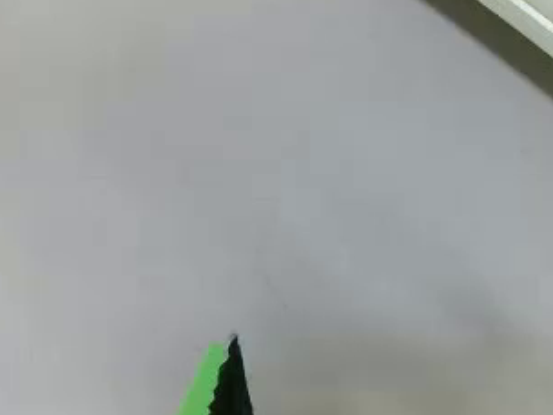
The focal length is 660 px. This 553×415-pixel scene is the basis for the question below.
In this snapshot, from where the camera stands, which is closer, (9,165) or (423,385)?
(423,385)

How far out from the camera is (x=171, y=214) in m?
0.261

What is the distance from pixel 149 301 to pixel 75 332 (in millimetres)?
35

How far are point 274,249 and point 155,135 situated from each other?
6.7cm

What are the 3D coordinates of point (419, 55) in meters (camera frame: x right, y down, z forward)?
(0.058, -0.063, 0.262)

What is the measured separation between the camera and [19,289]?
0.261 meters

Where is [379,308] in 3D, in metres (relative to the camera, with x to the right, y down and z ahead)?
(0.039, 0.040, 0.252)

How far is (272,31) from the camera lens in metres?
0.267

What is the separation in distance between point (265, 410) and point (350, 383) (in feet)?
0.114

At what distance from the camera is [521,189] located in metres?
0.253

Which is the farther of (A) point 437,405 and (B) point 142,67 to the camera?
(B) point 142,67

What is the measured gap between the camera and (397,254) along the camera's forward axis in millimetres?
253

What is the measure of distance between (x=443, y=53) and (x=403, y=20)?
2.2 cm

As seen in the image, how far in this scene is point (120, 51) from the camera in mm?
270

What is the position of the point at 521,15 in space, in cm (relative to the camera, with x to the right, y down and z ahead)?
(8.4, -6.7, 21.2)

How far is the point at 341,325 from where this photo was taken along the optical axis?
0.826 ft

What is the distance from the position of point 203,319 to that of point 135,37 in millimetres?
120

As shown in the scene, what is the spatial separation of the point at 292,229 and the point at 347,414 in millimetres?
75

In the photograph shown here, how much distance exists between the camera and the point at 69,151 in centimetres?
26.7

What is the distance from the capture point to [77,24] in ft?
0.896
